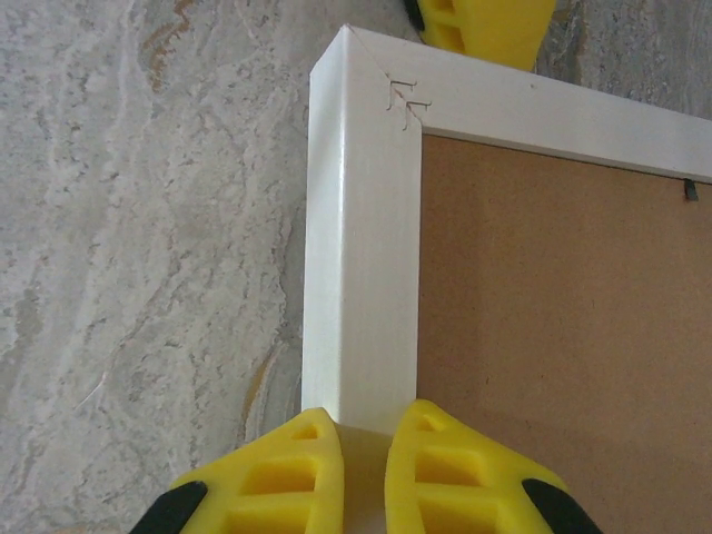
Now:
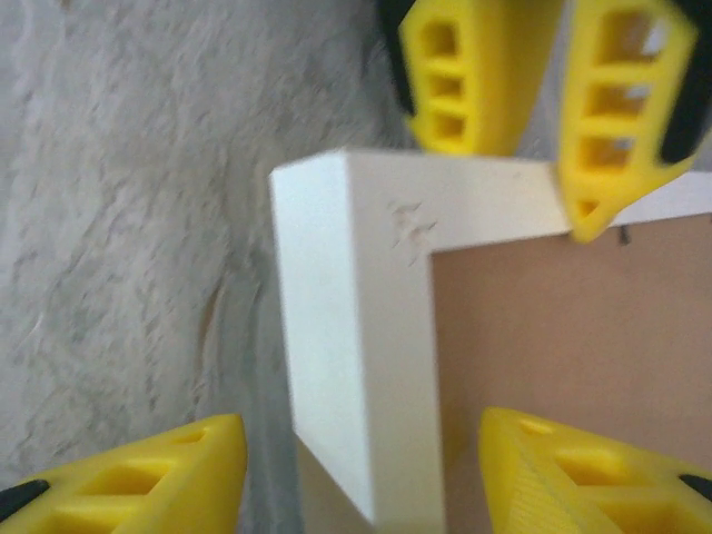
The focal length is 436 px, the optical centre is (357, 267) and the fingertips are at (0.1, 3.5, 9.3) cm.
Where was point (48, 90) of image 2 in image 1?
[132, 168]
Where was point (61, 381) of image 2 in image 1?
[116, 435]
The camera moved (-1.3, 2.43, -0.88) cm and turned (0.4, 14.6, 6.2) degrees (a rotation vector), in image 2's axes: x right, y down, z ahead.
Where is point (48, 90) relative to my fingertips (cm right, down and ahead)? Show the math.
In image 1: (132, 168)
Lens distortion: small
Corrected for the turn = (132, 168) rotated by (-0.4, -14.6, -6.2) degrees = (-46, 189)
Disparity in y = 189 − 90 = 99 px
Pixels from centre = 189 − 267 = -78 px
Depth = (focal length × move down − pixels from centre × move ahead) / disparity = (436 × 2.43 − (-78) × (-0.88)) / 99 = (1059.48 − 68.64) / 99 = 990.84 / 99 = 10.0 cm
Right of the camera = (x − centre x) × depth / focal length = (48 − 357) × 10.0 / 436 = -7.1 cm
Down from the camera = (y − centre y) × depth / focal length = (90 − 267) × 10.0 / 436 = -4.1 cm
From the fingertips = (right, down, depth) − fingertips = (-7.1, -4.1, 10.0) − (0.1, 3.5, 9.3) = (-7.2, -7.6, 0.7) cm
Would the fingertips close on that exact spot? no
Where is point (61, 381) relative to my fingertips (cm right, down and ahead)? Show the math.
In image 1: (116, 435)
Lens distortion: small
Corrected for the turn = (116, 435) rotated by (-0.4, -14.6, -6.2) degrees = (-32, 509)
Disparity in y = 509 − 381 = 128 px
Pixels from centre = 509 − 267 = 242 px
Depth = (focal length × move down − pixels from centre × move ahead) / disparity = (436 × 2.43 − 242 × (-0.88)) / 128 = (1059.48 − (-212.96)) / 128 = 1272.44 / 128 = 9.9 cm
Right of the camera = (x − centre x) × depth / focal length = (61 − 357) × 9.9 / 436 = -6.7 cm
Down from the camera = (y − centre y) × depth / focal length = (381 − 267) × 9.9 / 436 = 2.6 cm
From the fingertips = (right, down, depth) − fingertips = (-6.7, 2.6, 9.9) − (0.1, 3.5, 9.3) = (-6.8, -0.9, 0.6) cm
Would the fingertips close on that exact spot? no
